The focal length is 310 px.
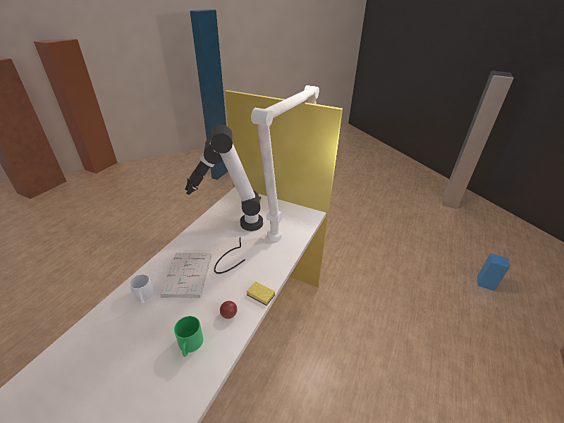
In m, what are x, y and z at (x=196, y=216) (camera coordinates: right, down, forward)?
(-0.761, 0.047, 2.754)

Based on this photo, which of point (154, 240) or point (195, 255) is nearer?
point (195, 255)

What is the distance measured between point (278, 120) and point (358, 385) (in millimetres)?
1430

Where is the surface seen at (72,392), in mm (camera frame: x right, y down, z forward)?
(-653, 563, 965)

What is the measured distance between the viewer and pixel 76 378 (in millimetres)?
998

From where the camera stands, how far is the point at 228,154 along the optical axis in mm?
1372

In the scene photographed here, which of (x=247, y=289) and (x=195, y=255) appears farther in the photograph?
(x=195, y=255)

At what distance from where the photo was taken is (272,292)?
4.139ft

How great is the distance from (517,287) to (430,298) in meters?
0.66

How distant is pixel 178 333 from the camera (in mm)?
1089

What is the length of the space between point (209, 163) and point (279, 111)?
0.43 meters

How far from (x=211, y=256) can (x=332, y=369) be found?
0.91m

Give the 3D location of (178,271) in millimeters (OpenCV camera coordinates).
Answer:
(-451, 260, 1353)

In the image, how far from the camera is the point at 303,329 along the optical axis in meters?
1.87

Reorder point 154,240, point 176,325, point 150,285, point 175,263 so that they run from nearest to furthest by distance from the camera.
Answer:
point 176,325, point 150,285, point 175,263, point 154,240

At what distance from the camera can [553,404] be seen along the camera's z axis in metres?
1.55

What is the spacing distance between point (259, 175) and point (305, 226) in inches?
16.97

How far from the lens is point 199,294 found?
4.113ft

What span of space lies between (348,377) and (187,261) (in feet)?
3.43

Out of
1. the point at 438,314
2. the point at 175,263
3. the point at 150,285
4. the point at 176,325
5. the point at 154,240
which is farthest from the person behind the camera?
the point at 154,240

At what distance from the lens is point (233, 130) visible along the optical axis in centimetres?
174.1

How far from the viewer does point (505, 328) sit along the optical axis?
189.6 cm
